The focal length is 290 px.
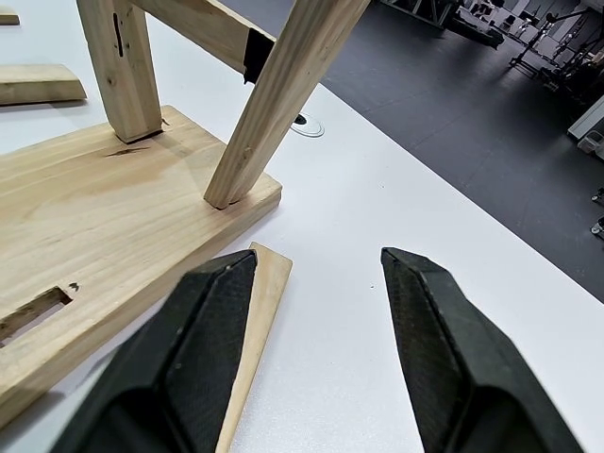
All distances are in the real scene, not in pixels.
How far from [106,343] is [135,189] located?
0.105 meters

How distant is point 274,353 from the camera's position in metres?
0.194

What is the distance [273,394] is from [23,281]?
0.149 metres

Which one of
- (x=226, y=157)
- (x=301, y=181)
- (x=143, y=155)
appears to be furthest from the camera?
(x=301, y=181)

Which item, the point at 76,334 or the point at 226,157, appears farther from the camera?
the point at 226,157

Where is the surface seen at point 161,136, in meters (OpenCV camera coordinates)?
(-0.132, -0.091, 0.249)

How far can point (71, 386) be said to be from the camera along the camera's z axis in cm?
14.6

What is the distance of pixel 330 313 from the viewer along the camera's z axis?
0.228 meters

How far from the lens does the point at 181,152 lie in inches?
9.66

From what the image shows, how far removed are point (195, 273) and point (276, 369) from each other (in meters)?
0.135

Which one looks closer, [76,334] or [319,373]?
[76,334]

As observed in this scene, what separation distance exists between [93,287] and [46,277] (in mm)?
23

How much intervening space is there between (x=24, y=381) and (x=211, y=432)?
0.122 meters

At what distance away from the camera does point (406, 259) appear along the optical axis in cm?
8.7

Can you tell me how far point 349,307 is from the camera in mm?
238

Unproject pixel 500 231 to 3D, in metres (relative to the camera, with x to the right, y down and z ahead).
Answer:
(0.257, -0.013, 0.396)

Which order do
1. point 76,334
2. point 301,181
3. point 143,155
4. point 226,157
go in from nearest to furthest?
point 76,334 → point 226,157 → point 143,155 → point 301,181

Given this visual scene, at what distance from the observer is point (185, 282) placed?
72 mm

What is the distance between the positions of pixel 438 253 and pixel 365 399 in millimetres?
189

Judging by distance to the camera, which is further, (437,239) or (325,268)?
(437,239)

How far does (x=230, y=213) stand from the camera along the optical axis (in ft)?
0.732

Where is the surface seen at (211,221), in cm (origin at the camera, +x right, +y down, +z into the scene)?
(-7.6, -1.5, 21.4)

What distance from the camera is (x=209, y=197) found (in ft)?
0.714
